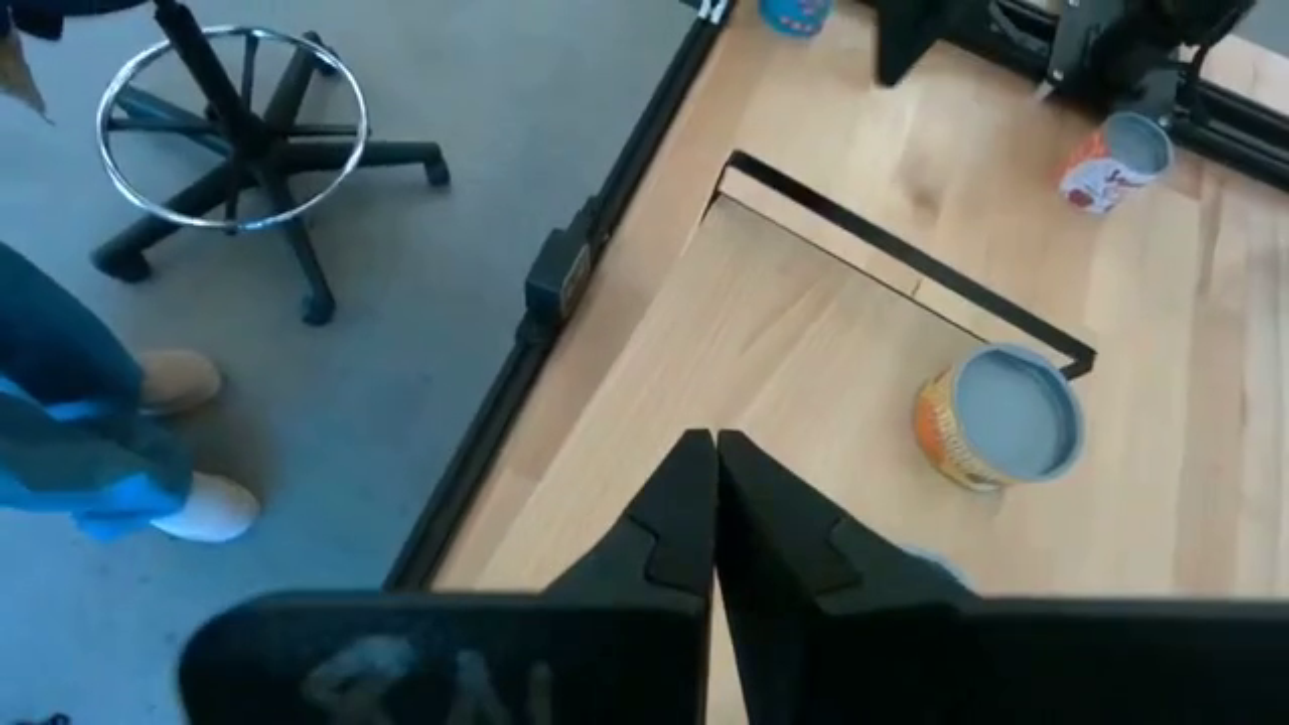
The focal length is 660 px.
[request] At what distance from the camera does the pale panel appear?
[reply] 0.33 m.
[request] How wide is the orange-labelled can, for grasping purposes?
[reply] 0.07 m.
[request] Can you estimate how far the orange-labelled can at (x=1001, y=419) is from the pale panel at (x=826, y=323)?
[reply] 0.09 m.
